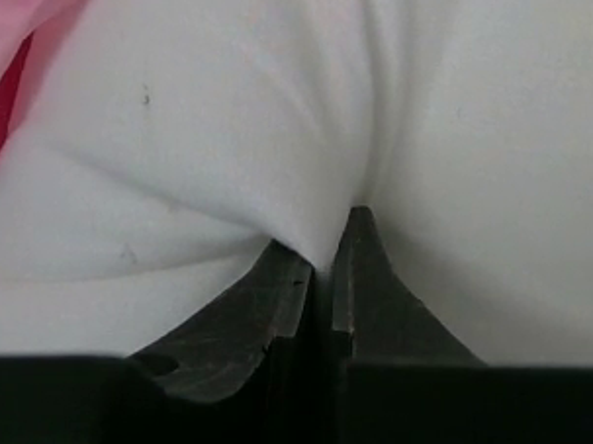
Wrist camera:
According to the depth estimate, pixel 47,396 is 35 millimeters from the camera.
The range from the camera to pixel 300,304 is 98 millimeters.
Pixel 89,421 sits 34 millimeters from the camera.
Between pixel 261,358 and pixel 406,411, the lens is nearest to pixel 406,411.
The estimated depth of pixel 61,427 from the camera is 34 millimeters.
